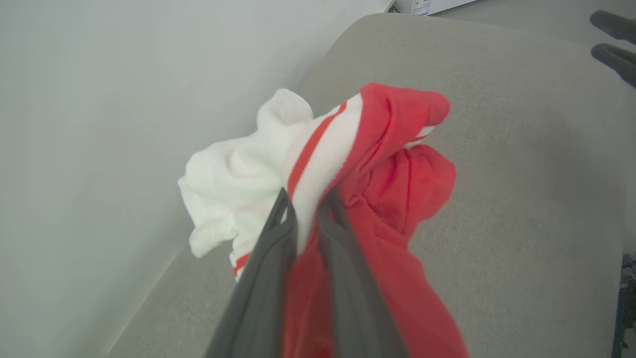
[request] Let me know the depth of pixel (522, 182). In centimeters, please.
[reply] 34.6
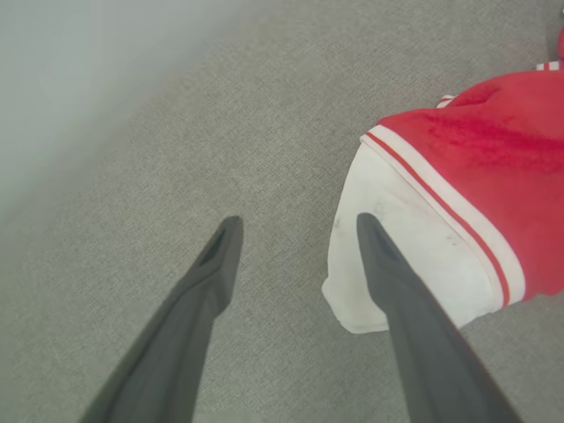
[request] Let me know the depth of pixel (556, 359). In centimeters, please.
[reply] 15.9
